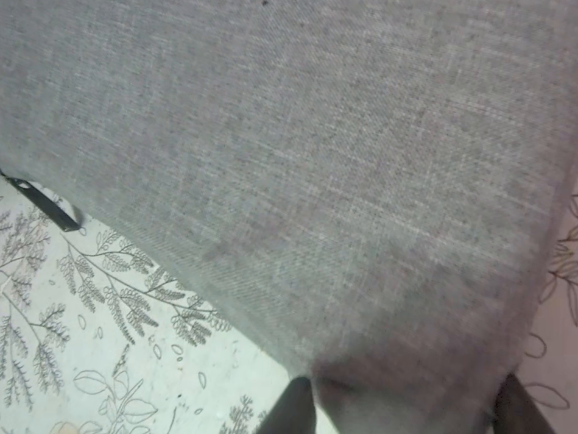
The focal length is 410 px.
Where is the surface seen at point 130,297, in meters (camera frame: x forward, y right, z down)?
(0.197, -0.061, 0.029)

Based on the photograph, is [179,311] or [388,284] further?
[179,311]

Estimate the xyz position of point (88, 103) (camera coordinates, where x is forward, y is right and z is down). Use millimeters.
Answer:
(158, -64, -37)

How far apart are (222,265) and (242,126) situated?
3.6 centimetres

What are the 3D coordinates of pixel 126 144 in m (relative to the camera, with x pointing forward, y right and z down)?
(0.147, -0.048, -0.022)

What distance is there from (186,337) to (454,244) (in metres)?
0.12

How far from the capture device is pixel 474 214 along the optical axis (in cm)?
8.4

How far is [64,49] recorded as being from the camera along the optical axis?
167 mm

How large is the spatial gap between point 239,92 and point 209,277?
0.05 meters

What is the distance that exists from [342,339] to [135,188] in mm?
83

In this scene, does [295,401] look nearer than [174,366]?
Yes

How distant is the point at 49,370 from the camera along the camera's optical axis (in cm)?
22.3

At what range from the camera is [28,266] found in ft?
0.80

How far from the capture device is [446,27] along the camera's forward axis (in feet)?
0.27

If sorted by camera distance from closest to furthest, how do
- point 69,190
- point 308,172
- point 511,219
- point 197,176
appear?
point 511,219
point 308,172
point 197,176
point 69,190

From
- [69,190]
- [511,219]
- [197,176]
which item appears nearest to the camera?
[511,219]

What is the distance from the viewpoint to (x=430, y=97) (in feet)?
0.28

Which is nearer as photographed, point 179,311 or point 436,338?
point 436,338

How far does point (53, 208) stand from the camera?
233 millimetres

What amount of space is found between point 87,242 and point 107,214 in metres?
0.06

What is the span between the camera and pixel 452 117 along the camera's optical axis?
8.3 cm

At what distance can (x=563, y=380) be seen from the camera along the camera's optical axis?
94 mm

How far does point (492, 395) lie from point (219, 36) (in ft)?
0.37
